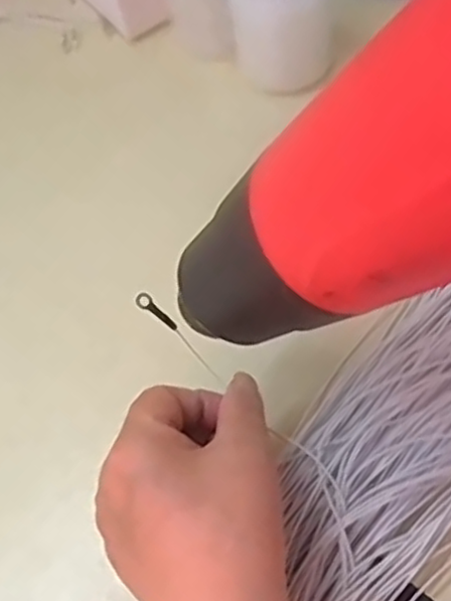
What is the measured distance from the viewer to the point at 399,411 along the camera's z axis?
12.61 inches

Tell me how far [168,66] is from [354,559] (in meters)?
0.362

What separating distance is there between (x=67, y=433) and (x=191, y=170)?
18.8 cm

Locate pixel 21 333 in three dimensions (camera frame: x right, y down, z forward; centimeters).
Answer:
(-11.5, 2.0, 40.7)

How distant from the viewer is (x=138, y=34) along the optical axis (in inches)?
20.21

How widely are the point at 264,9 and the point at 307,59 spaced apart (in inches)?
1.57

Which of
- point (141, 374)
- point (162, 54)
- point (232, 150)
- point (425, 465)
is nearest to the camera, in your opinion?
point (425, 465)

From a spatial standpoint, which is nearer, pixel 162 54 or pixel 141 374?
pixel 141 374

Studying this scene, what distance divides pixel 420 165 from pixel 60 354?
277mm

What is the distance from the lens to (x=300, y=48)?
0.445 metres

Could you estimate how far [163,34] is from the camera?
0.512 meters

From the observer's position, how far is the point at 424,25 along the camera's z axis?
159mm

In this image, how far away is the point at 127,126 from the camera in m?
0.487

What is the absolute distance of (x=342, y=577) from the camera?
280 millimetres

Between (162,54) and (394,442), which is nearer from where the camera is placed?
(394,442)

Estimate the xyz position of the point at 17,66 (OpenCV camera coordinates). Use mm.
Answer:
(-144, -163, 520)

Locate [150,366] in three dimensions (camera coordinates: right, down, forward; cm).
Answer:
(-4.0, 3.7, 38.3)

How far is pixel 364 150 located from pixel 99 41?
15.85 inches

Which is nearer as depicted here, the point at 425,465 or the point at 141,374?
the point at 425,465

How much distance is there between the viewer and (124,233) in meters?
0.437

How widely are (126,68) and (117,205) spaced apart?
12.0 centimetres

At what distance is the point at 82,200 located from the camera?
1.487 ft

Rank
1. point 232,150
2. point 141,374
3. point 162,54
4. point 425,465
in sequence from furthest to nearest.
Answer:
point 162,54 > point 232,150 > point 141,374 > point 425,465
